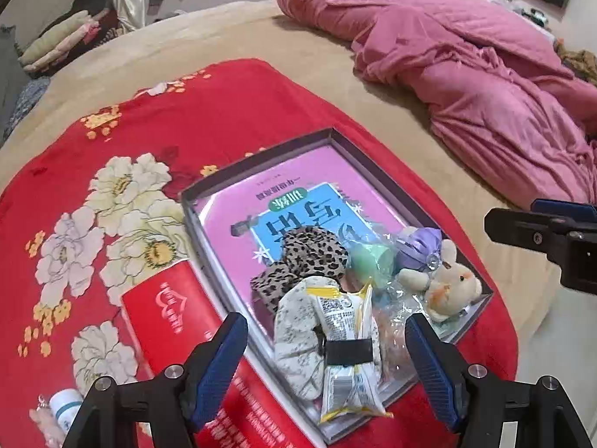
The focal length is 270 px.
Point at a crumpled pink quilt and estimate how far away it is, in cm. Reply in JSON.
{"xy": [486, 78], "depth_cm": 33.8}
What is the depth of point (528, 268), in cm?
32.1
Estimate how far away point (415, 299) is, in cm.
23.1
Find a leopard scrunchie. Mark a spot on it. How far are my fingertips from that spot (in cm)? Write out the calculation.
Where the fingertips would meet: at (328, 315), depth ≈ 13.1 cm
Leopard scrunchie: at (310, 248), depth ≈ 24.7 cm
Ahead = object depth - fingertip depth = 24.7 - 13.1 = 11.6 cm
Right of the fingertips ≈ -1.7 cm
Down from the fingertips ≈ -3.2 cm
Total distance = √(ahead² + right² + down²) = √(11.6² + (-1.7)² + (-3.2)²) = 12.2 cm
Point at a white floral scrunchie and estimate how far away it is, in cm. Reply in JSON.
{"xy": [292, 331], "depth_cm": 19.4}
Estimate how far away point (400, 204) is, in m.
0.319
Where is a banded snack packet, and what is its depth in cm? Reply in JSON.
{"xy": [349, 353], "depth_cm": 18.6}
